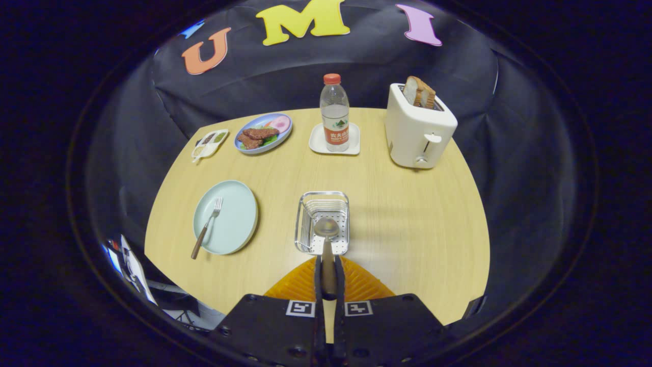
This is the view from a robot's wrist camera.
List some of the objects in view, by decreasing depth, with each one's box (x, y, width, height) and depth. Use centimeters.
- brown meat: [242, 128, 37, 12]; 45.5 cm
- white square plate: [309, 123, 51, 32]; 44.3 cm
- brown meat: [237, 134, 26, 15]; 44.2 cm
- light blue plate: [193, 180, 65, 74]; 32.8 cm
- metal wire basket: [294, 191, 55, 64]; 28.4 cm
- plastic water bottle: [320, 73, 29, 79]; 27.6 cm
- white toaster: [385, 83, 72, 86]; 26.8 cm
- bread slice: [403, 76, 32, 33]; 25.4 cm

